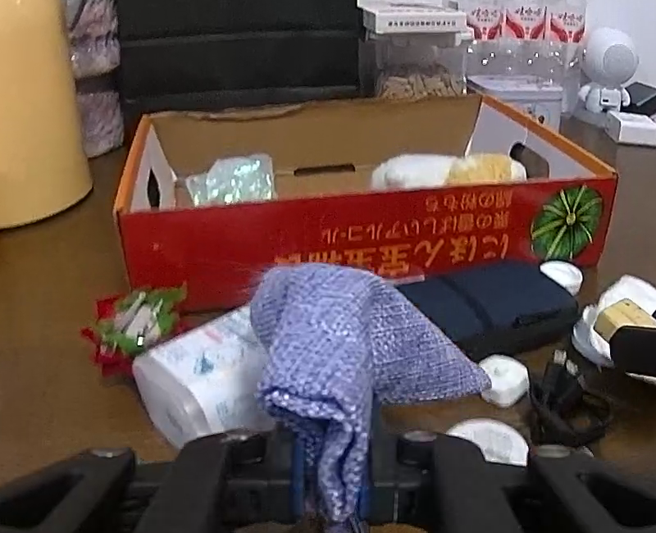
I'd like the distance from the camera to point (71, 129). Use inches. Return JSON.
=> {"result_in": 20.2}
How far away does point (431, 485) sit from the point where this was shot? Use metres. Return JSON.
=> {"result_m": 0.097}
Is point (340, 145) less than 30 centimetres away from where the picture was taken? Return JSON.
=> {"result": false}
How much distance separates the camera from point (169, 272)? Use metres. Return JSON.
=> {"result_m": 0.351}
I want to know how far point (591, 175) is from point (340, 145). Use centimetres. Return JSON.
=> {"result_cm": 24.7}
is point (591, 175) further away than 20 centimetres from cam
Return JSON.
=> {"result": true}
